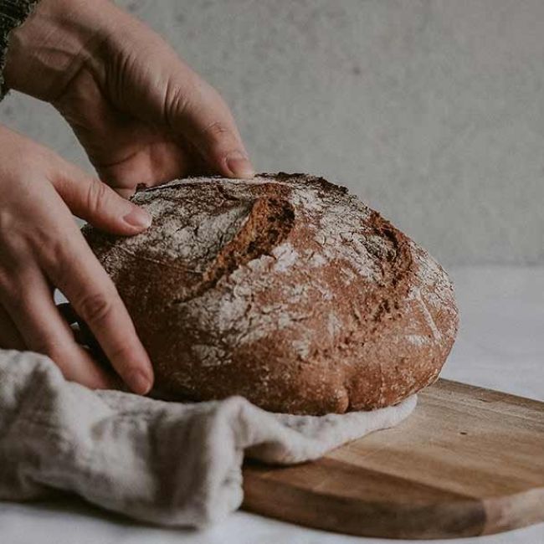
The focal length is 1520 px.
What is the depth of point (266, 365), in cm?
75.1
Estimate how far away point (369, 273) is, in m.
0.795
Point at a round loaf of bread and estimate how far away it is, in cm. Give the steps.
Position in the image: (279, 295)
Endpoints: (86, 238), (453, 338)
Apparent span = sqrt((453 - 86)**2 + (338 - 238)**2) = 380 px
Actual span ~ 19.5 cm
Distance = focal length * actual span / apparent span = 1520 * 19.5 / 380 = 78.0 cm
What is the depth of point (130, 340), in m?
0.762
